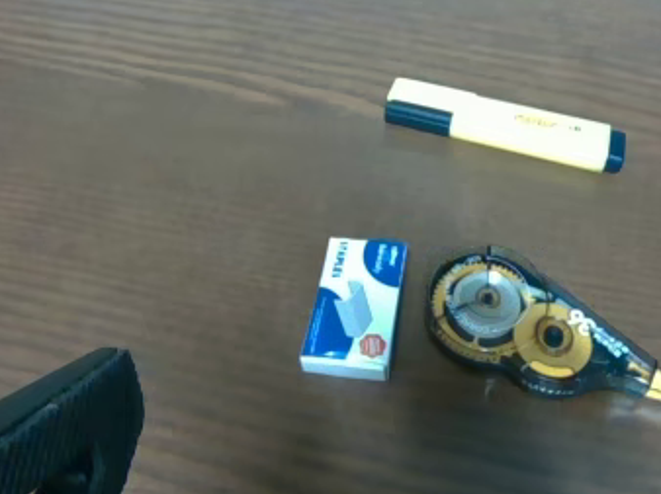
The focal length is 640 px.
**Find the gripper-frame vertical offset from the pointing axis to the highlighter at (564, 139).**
down by 5.1 centimetres

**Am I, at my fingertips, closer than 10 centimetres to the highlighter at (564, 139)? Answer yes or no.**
no

